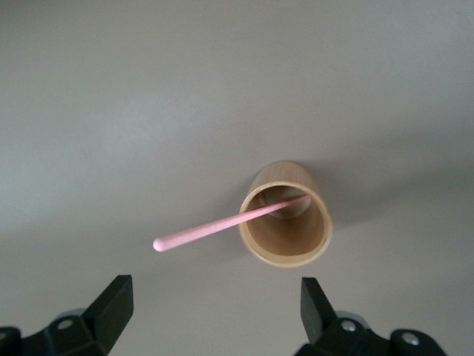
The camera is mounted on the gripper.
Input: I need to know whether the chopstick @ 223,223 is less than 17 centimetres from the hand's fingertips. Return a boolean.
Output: True
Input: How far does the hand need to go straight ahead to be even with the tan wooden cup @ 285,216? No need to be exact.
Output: 20 centimetres.
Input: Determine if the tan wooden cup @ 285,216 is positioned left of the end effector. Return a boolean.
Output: False
